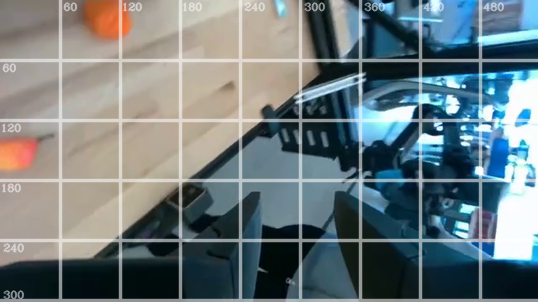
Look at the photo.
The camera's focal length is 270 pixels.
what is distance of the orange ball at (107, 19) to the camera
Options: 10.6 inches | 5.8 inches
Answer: 10.6 inches
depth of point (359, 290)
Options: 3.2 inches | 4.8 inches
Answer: 3.2 inches
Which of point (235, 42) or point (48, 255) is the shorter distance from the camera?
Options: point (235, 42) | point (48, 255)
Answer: point (48, 255)
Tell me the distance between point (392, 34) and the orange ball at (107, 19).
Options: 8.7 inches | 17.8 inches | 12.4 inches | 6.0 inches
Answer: 17.8 inches
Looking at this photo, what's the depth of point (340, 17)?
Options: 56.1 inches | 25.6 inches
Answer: 25.6 inches
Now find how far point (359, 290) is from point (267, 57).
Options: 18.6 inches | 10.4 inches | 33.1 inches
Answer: 18.6 inches
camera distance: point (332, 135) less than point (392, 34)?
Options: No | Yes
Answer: No
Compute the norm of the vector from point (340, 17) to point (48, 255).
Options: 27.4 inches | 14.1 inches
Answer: 27.4 inches
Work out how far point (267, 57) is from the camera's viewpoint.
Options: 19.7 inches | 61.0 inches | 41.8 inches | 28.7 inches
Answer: 19.7 inches
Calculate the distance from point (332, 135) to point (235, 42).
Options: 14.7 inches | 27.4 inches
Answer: 14.7 inches
